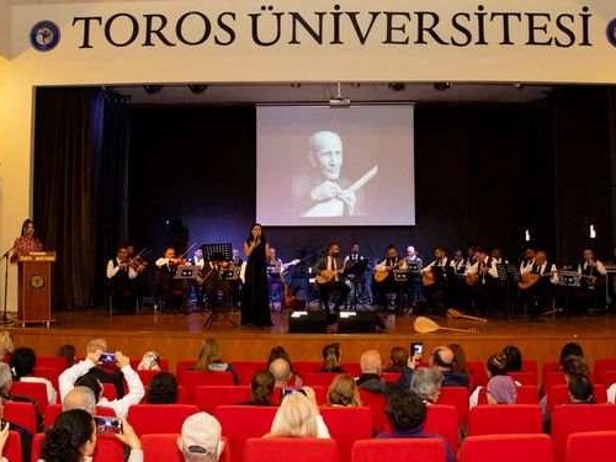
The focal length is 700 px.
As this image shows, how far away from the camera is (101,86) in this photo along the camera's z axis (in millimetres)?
12827

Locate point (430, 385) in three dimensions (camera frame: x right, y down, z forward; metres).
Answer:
(0.75, 0.94, 4.28)

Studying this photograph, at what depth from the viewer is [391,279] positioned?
504 inches

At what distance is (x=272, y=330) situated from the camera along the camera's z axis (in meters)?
9.57

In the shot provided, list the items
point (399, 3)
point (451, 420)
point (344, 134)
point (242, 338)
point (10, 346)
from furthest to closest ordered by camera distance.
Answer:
1. point (344, 134)
2. point (399, 3)
3. point (242, 338)
4. point (10, 346)
5. point (451, 420)

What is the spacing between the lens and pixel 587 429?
155 inches

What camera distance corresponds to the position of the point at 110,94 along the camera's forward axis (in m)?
14.7

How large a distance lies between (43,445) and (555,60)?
35.1ft

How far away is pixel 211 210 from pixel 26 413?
490 inches

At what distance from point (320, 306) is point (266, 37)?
4.68 meters

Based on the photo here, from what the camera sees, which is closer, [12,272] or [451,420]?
[451,420]

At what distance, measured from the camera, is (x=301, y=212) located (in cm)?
1523

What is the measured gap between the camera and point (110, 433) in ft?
10.0

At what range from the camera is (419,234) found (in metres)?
16.0

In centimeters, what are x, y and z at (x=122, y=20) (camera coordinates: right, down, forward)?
(-308, -350, 1155)

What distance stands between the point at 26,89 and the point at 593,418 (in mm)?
10636

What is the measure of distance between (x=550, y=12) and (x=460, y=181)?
5.38 meters

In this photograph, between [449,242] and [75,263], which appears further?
[449,242]

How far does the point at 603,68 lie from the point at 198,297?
8060 mm

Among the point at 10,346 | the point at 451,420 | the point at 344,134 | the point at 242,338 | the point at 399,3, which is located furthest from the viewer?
the point at 344,134

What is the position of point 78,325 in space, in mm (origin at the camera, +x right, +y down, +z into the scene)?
(-3382, 1396, 10230)

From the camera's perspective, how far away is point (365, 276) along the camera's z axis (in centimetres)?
1519

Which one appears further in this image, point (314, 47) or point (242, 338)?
point (314, 47)
